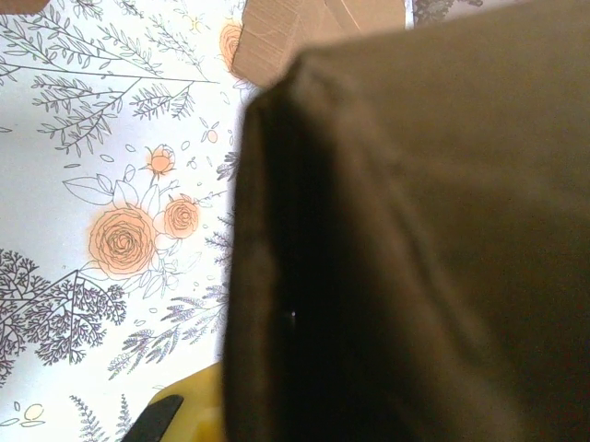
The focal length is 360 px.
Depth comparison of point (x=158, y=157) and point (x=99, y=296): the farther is point (x=158, y=157).
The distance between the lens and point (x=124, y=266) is 0.21 m.
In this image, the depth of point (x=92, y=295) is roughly 0.19 m.
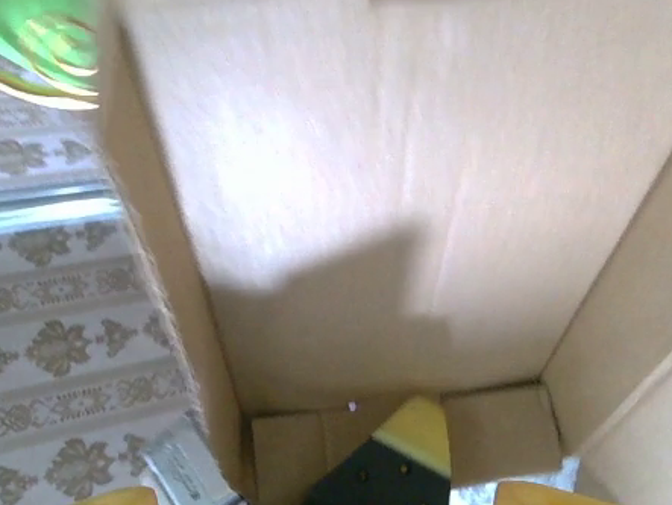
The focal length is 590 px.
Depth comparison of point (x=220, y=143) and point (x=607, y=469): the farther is point (x=607, y=469).
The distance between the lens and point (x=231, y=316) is 0.20 m.
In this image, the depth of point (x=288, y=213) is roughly 0.17 m.
